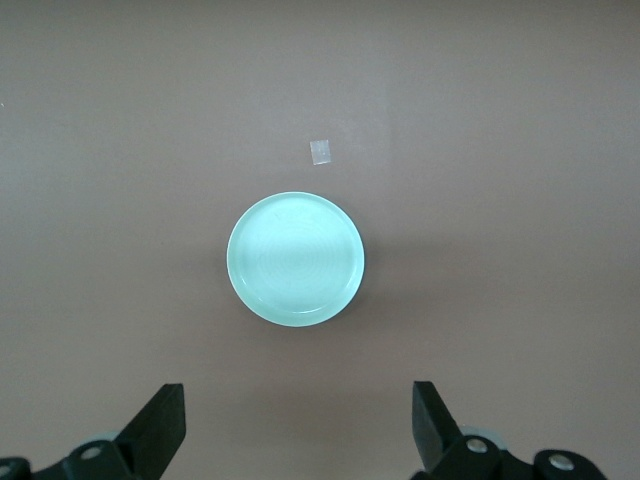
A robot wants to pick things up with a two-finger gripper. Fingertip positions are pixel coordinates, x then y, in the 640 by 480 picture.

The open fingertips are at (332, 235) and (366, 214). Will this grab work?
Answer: Yes

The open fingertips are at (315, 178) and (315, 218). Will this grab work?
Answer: Yes

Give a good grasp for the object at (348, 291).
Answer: [[338, 280], [362, 292]]

